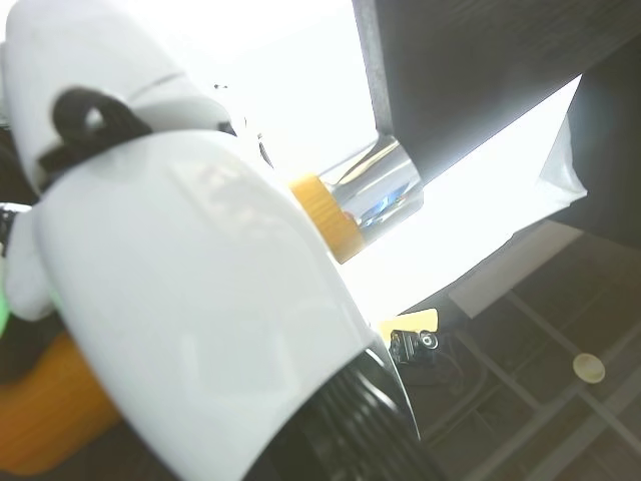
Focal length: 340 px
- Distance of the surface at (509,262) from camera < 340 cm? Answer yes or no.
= Yes
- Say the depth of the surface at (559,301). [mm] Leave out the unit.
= 2086
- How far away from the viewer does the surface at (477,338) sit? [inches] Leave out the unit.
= 83.9
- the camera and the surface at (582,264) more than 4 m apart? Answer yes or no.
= No
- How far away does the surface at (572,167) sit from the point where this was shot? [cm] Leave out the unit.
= 60.9
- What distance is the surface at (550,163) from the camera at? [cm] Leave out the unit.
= 56.8
